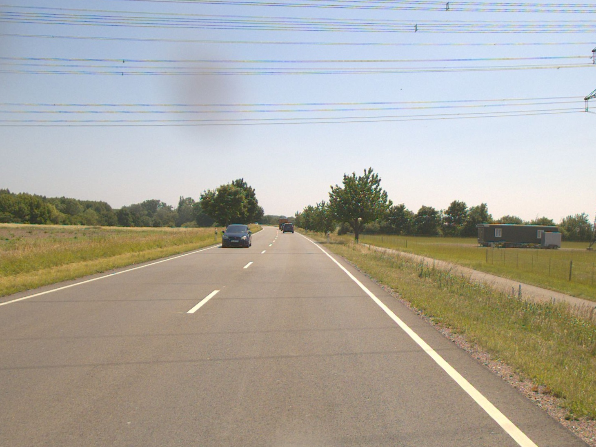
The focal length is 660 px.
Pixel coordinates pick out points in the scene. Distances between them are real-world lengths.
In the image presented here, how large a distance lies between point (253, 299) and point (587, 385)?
26.2 feet

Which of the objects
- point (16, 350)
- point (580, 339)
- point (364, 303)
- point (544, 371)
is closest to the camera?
point (544, 371)

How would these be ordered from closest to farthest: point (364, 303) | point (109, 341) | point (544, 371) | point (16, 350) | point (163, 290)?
point (544, 371), point (16, 350), point (109, 341), point (364, 303), point (163, 290)

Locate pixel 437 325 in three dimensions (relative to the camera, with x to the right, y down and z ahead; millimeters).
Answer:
(2206, 1535, 10348)

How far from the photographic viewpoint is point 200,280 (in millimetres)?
18119

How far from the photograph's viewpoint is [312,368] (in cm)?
706

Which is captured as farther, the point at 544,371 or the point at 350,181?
the point at 350,181

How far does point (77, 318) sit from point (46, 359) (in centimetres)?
329

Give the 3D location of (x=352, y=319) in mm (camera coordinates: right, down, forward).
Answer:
(890, 1499, 10758)

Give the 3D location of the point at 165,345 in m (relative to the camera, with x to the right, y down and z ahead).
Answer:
(-1.68, 1.47, 8.45)

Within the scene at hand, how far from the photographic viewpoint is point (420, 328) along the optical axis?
32.4 ft

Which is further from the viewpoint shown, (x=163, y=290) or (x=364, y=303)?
(x=163, y=290)

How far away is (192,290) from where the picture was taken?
15599mm

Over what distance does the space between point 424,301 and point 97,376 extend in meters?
8.01

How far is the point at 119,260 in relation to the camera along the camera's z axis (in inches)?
1011

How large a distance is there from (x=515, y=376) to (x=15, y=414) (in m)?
4.85

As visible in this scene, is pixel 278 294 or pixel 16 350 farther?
pixel 278 294

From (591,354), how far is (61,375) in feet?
21.0

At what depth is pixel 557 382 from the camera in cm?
667

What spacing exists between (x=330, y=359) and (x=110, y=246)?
76.9ft

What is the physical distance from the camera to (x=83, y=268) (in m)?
21.3

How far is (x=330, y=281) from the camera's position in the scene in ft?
60.1

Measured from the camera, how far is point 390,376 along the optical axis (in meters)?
6.70
